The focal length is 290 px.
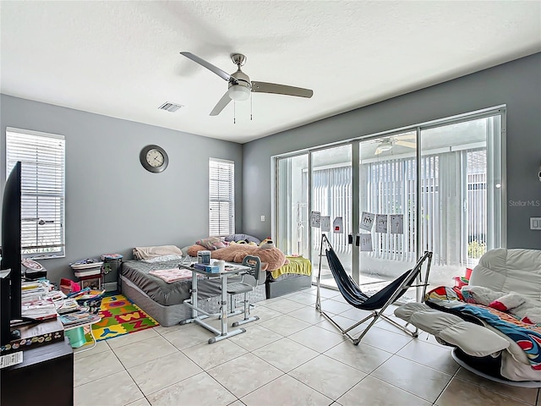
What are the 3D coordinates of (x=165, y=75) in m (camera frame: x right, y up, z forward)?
(-1.21, 1.46, 3.29)

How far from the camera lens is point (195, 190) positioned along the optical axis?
5.76 meters

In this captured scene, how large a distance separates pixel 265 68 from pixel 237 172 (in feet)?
11.6

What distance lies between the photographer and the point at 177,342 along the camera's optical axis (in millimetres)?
2836

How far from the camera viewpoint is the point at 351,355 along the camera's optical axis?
2.59 meters

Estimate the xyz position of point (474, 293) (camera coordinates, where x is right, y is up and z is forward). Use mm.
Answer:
(1902, -839, 2668)

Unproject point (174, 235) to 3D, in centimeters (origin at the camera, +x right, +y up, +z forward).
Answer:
(-183, -62, 545)

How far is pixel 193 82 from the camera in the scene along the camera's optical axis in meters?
3.46

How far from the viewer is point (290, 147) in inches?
217

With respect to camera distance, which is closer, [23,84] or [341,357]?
[341,357]

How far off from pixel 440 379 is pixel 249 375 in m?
1.48

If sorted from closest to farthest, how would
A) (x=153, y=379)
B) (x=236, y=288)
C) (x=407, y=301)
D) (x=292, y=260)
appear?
1. (x=153, y=379)
2. (x=236, y=288)
3. (x=407, y=301)
4. (x=292, y=260)

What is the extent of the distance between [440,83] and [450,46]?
868mm

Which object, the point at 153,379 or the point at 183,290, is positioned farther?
the point at 183,290

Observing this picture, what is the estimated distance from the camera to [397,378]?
7.32 ft

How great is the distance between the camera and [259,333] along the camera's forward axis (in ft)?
10.0

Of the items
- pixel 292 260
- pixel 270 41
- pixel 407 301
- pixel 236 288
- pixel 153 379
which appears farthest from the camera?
pixel 292 260

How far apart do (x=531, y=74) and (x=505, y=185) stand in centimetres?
112

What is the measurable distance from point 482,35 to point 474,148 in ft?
4.22

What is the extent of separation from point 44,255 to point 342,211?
177 inches

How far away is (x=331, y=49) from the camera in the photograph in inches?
110

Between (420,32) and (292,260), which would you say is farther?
(292,260)

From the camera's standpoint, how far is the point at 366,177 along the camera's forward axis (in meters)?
4.39
